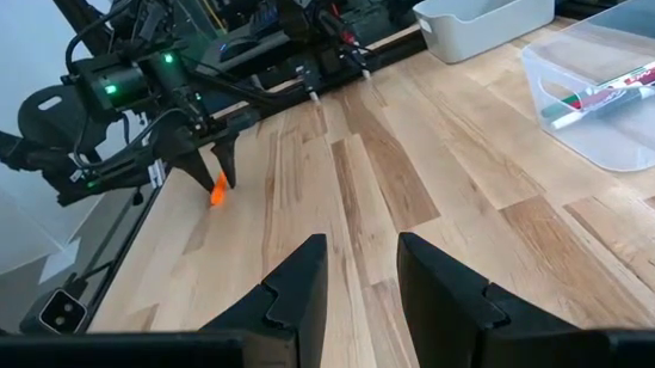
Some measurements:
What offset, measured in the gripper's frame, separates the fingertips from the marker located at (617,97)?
Right by 0.268 metres, up by 0.002 metres and forward by 0.283 metres
